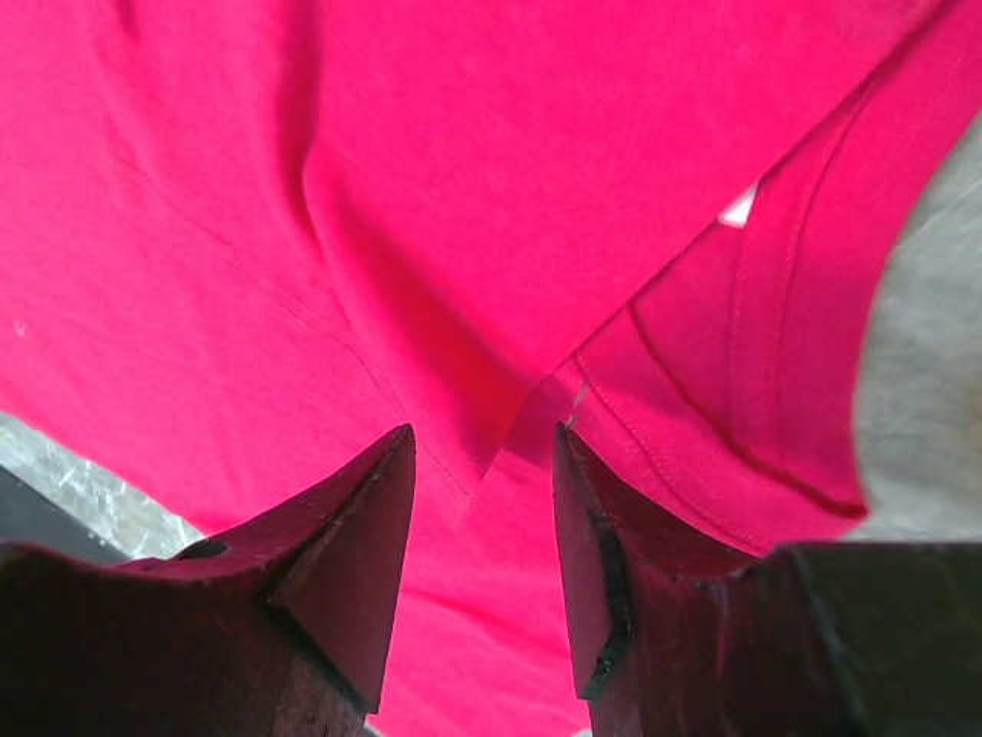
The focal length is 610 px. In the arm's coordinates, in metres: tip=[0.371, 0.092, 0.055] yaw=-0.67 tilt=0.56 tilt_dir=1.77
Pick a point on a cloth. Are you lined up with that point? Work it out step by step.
Cloth: at (301, 226)
Spot straight below the gripper: (540, 371)
Gap right in the image ≈ -0.082 m
Gap up in the image ≈ 0.033 m
Image right, in the arm's axes = (cos(yaw), sin(yaw)) = (cos(-0.67), sin(-0.67)) = (0.784, -0.621)
Image up, in the arm's axes = (-sin(yaw), cos(yaw)) = (0.621, 0.784)
Move = gap right · image right + gap up · image up = -0.082 · (0.784, -0.621) + 0.033 · (0.621, 0.784) = (-0.044, 0.077) m
Target = tip + move = (0.371, 0.092) + (-0.044, 0.077) = (0.327, 0.169) m
Distance to move = √((-0.044)² + 0.077²) = 0.089 m
Lined up (within 0.02 m)? 0.089 ≥ 0.02, so no
